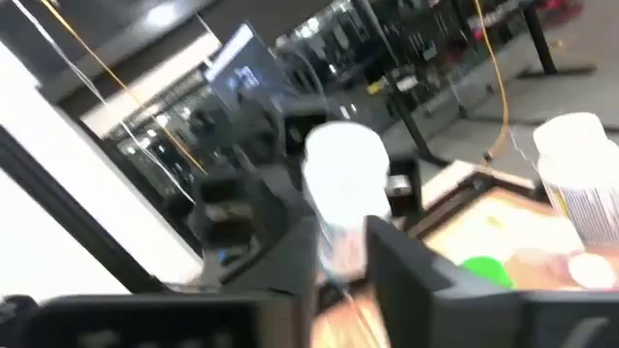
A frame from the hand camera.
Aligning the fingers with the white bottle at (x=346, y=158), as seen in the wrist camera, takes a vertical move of 0.7cm up.
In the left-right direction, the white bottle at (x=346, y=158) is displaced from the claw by 0.5cm right.
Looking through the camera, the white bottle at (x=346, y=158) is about 16.0cm away.
